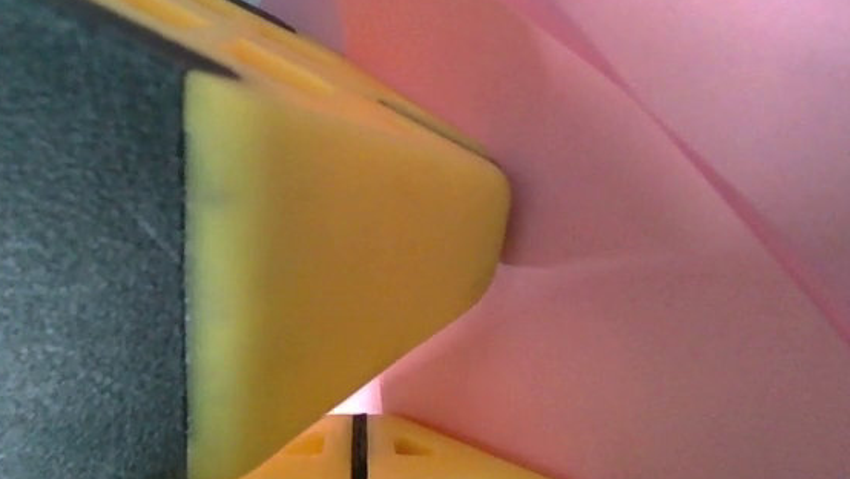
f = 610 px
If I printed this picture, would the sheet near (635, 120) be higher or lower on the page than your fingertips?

In the picture, the sheet near (635, 120) appears higher than the fingertips.

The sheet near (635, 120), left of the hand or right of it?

Right, that's it.

